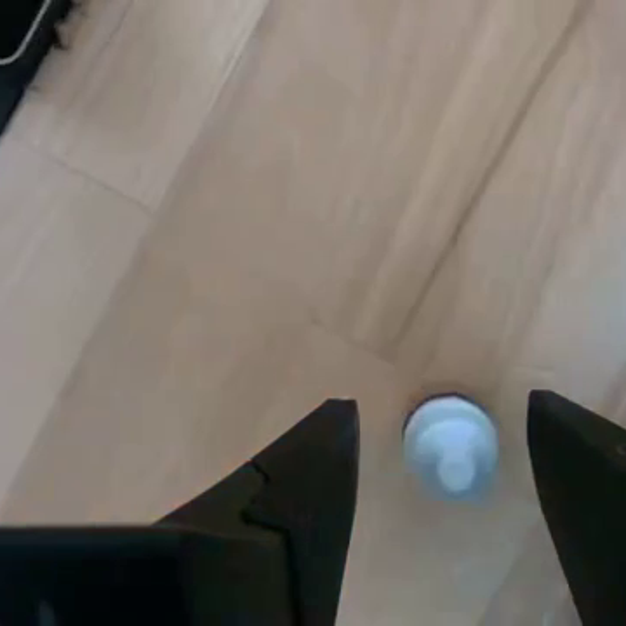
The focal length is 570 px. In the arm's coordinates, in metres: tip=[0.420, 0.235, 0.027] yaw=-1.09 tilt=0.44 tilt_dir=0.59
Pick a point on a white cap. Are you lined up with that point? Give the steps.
White cap: pixel (451, 442)
Going straight down, the gripper lands at: (441, 405)
Offset right in the picture ≈ 0.002 m
Offset up in the picture ≈ -0.008 m
Picture right, in the arm's axes = (cos(yaw), sin(yaw)) = (cos(-1.09), sin(-1.09)) = (0.462, -0.887)
Picture up, in the arm's axes = (-sin(yaw), cos(yaw)) = (0.887, 0.462)
Move = offset right × picture right + offset up × picture up = 0.002 × (0.462, -0.887) + (-0.008) × (0.887, 0.462) = (-0.006, -0.005) m
New position = tip + move = (0.420, 0.235) + (-0.006, -0.005) = (0.414, 0.230) m
Distance to move = √((-0.006)² + (-0.005)²) = 0.008 m
Lined up (within 0.02 m)? 0.008 < 0.02, so yes
